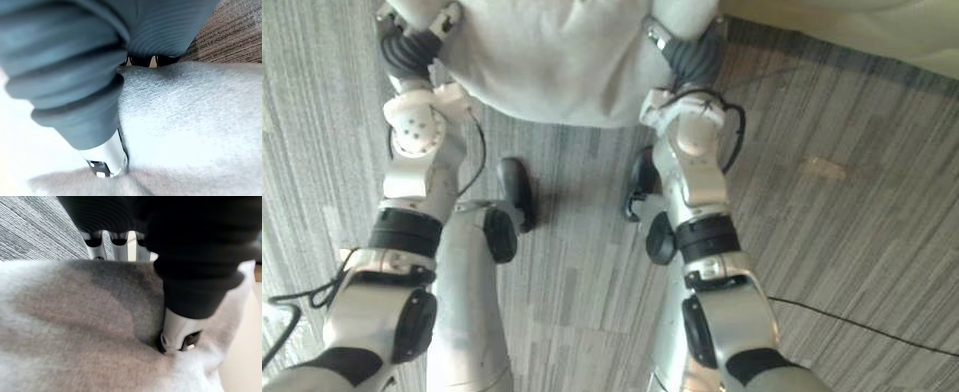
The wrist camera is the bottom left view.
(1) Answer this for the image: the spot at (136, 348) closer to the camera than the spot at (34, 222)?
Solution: Yes
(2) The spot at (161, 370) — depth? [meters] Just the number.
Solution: 0.110
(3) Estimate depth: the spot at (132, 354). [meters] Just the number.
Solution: 0.123
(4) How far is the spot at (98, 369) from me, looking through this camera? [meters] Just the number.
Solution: 0.112
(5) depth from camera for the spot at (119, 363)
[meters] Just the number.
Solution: 0.119
